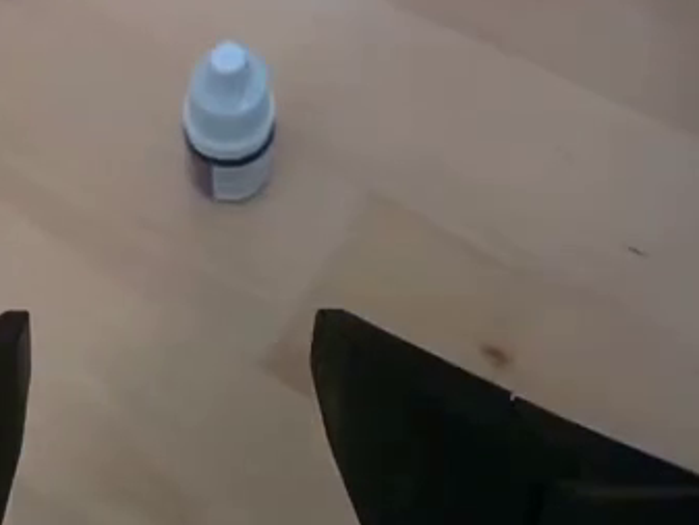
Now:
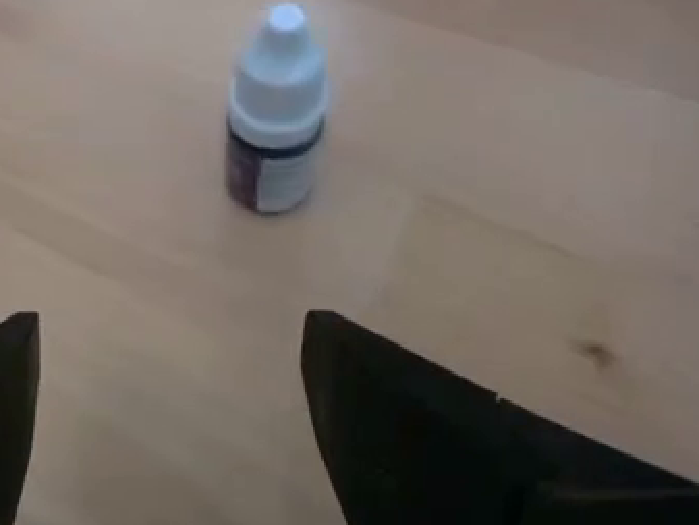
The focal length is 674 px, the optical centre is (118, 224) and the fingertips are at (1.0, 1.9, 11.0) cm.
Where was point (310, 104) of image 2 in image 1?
[255, 127]
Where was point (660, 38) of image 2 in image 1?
[644, 40]
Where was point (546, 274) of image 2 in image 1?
[468, 279]
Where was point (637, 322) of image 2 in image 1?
[538, 332]
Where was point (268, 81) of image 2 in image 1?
[216, 111]
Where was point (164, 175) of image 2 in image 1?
[137, 157]
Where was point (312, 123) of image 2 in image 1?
[258, 140]
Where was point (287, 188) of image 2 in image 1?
[240, 184]
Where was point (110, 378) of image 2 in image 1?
[76, 346]
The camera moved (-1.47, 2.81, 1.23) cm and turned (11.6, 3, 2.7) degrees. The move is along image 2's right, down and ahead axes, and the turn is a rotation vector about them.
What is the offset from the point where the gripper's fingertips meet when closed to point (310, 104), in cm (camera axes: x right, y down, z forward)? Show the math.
Match in image 1: (255, 127)
Lens distortion: small
With the camera's turn undone = (255, 127) rotated by (-11.6, -3, -2.7) degrees = (216, 259)
Parallax in y = 259 - 104 = 155 px
Pixels from centre = 259 - 224 = 35 px
Depth = (focal length * move down - pixels from centre * move ahead) / parallax = (674 * 2.81 - 35 * 1.23) / 155 = (1893.94 - 43.05) / 155 = 1850.89 / 155 = 11.9 cm
Right of the camera = (x - centre x) * depth / focal length = (310 - 118) * 11.9 / 674 = 3.4 cm
Down from the camera = (y - centre y) * depth / focal length = (104 - 224) * 11.9 / 674 = -2.1 cm
Offset = (right, down, depth) - fingertips = (3.4, -2.1, 11.9) - (1.0, 1.9, 11.0) = (2.4, -4.0, 0.9) cm
Between the fingers? no
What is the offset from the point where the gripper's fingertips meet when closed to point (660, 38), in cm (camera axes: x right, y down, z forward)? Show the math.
Match in image 1: (644, 40)
Lens distortion: small
With the camera's turn undone = (644, 40) rotated by (-11.6, -3, -2.7) degrees = (567, 163)
Parallax in y = 163 - 38 = 125 px
Pixels from centre = 163 - 224 = -61 px
Depth = (focal length * move down - pixels from centre * move ahead) / parallax = (674 * 2.81 - (-61) * 1.23) / 125 = (1893.94 - (-75.03)) / 125 = 1968.97 / 125 = 15.8 cm
Right of the camera ~ 12.9 cm
Down from the camera ~ -4.4 cm
Offset = (right, down, depth) - fingertips = (12.9, -4.4, 15.8) - (1.0, 1.9, 11.0) = (11.9, -6.3, 4.8) cm
Between the fingers? no
